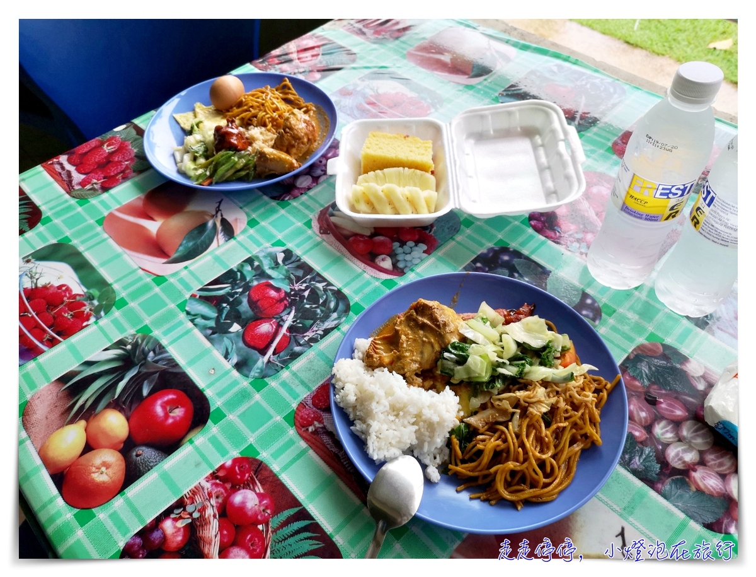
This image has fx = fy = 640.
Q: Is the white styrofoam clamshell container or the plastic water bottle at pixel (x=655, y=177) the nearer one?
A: the plastic water bottle
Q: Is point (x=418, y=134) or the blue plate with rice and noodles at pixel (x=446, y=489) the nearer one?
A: the blue plate with rice and noodles at pixel (x=446, y=489)
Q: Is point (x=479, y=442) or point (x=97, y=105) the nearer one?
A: point (x=479, y=442)
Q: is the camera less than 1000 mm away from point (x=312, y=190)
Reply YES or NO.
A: YES
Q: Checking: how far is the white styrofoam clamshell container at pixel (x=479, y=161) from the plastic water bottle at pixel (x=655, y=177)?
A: 226 mm
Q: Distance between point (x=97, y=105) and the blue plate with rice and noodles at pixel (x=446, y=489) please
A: 754 mm
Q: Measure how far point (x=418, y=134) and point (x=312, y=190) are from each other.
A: 134 mm
